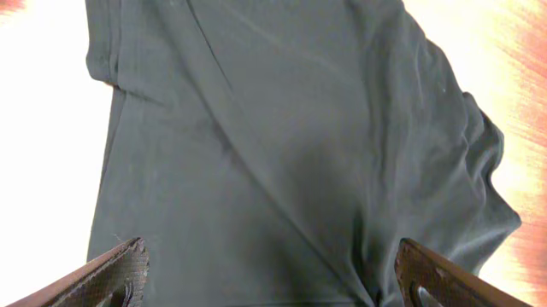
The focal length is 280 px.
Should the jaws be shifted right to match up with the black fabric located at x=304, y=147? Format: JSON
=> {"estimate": true}
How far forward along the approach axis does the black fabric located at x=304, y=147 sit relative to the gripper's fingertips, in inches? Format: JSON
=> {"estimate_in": 9.1}
